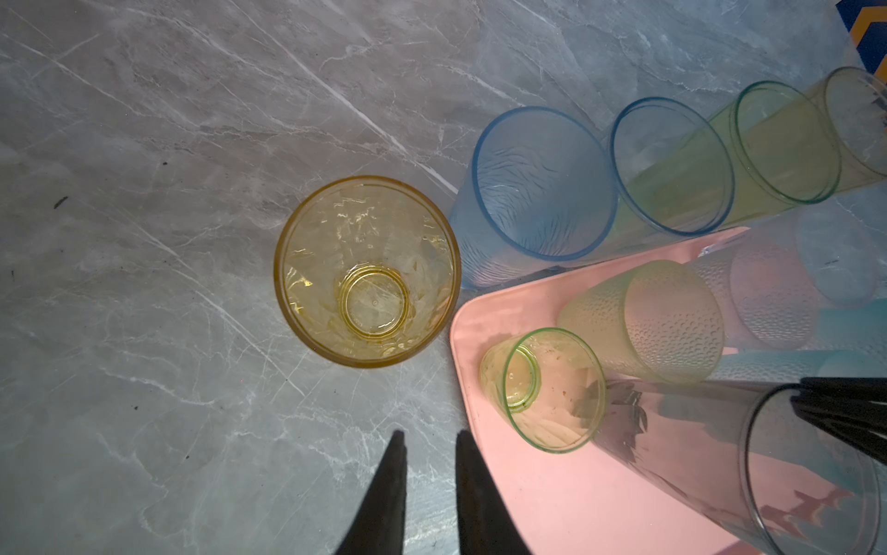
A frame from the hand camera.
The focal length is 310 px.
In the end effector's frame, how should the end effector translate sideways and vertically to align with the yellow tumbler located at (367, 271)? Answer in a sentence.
Aligning the claw with the yellow tumbler located at (367, 271) in the end effector's frame takes 5.9 cm left and 3.6 cm down.

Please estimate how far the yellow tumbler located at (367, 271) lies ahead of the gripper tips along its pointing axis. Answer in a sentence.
For the fingertips to be even with the yellow tumbler located at (367, 271), the arm must advance 18.3 cm.

